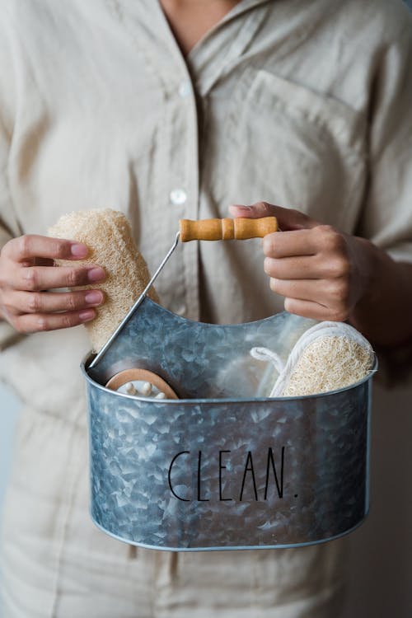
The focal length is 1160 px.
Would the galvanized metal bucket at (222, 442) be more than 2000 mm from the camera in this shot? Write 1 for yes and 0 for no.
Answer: 0
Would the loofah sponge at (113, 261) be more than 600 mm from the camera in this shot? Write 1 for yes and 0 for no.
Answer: 1
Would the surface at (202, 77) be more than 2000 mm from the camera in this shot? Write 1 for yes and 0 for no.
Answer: 0
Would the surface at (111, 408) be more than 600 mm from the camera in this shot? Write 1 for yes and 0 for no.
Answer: 1
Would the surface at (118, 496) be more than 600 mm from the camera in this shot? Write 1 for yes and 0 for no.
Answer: 1
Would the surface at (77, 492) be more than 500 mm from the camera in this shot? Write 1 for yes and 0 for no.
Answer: 1
